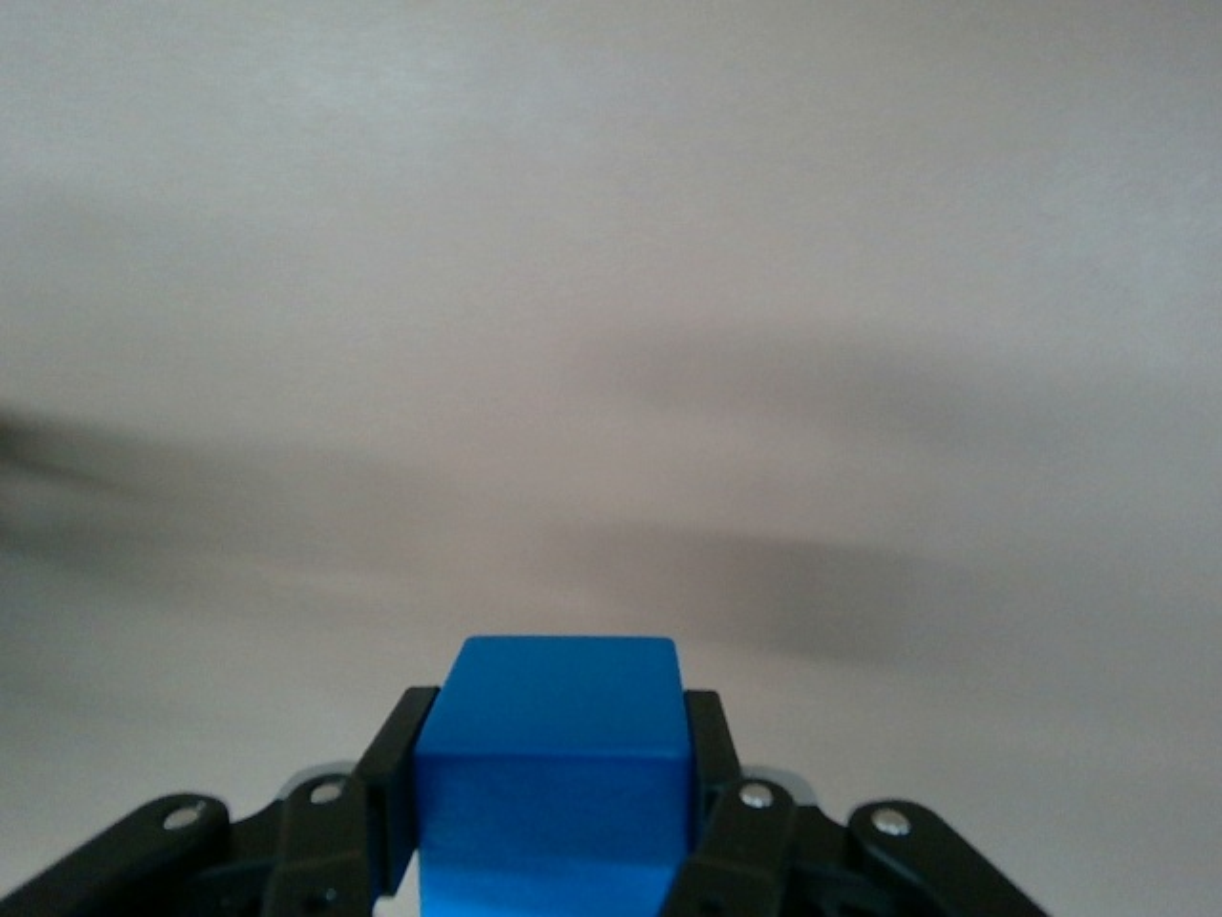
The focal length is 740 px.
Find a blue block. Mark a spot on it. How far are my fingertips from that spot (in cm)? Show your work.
Where the fingertips would meet: pixel (567, 730), depth ≈ 16.4 cm
Blue block: pixel (554, 749), depth ≈ 12.4 cm
Ahead = object depth - fingertip depth = 12.4 - 16.4 = -4.0 cm
Right of the fingertips ≈ 0.0 cm
Down from the fingertips ≈ -1.1 cm
Total distance = √(ahead² + right² + down²) = √((-4.0)² + 0.0² + (-1.1)²) = 4.1 cm
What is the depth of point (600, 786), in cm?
12.4
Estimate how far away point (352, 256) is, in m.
0.307
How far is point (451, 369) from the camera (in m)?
0.319
